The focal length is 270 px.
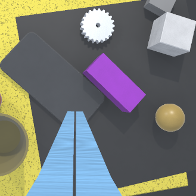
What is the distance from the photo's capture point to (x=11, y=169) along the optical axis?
1.050 ft

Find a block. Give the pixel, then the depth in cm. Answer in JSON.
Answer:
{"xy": [114, 83], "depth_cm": 38.9}

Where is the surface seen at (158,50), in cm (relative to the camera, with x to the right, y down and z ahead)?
(9.7, -7.7, 43.3)

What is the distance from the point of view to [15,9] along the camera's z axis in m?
0.39

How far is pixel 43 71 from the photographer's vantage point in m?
0.39

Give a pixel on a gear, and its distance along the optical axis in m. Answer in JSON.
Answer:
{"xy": [101, 22], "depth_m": 0.410}

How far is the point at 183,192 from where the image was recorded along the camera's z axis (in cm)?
115.1

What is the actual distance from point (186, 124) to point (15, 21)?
0.32 meters

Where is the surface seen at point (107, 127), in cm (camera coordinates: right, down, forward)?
(1.4, 4.5, 42.4)

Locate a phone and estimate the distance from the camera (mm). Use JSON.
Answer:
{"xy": [50, 78], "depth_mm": 396}

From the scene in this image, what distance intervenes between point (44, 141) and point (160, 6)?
0.905 feet

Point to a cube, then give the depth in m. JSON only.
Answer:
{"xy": [171, 34], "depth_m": 0.397}

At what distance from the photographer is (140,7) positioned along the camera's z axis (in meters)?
0.44

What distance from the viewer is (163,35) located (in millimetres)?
394

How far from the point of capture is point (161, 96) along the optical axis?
0.44m

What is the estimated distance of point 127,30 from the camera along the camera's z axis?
1.420ft
